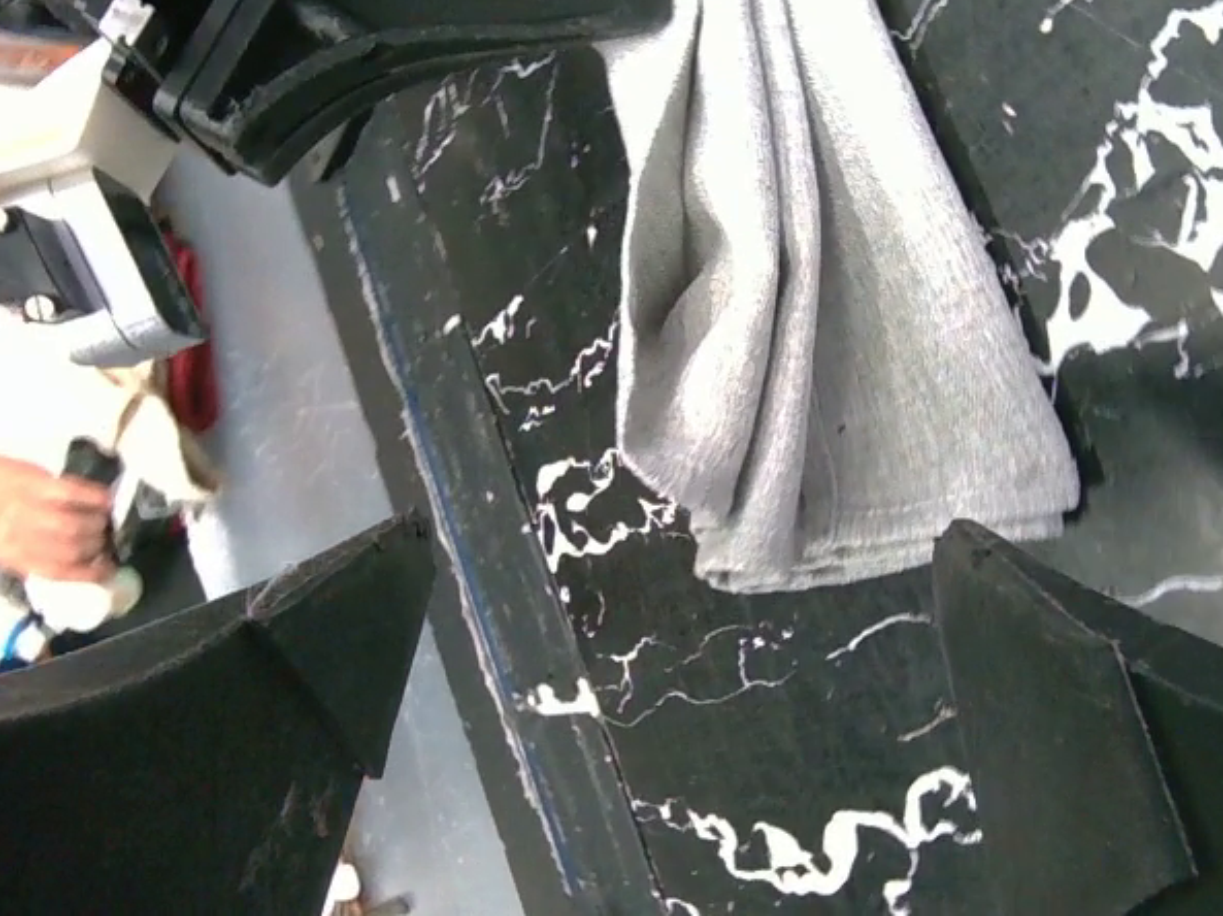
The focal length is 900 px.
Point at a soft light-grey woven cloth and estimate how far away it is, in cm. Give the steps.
Pixel: (840, 419)
Edges: (622, 315), (952, 181)
Span in pixels = √((952 - 622)² + (315 - 181)²) = 356 px
True span ≈ 8.0 cm
Depth = focal length · true span / span in pixels = 900 · 8.0 / 356 = 20.2 cm
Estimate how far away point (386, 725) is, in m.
0.128
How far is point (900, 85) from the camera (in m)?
0.200
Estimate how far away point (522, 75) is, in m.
0.318
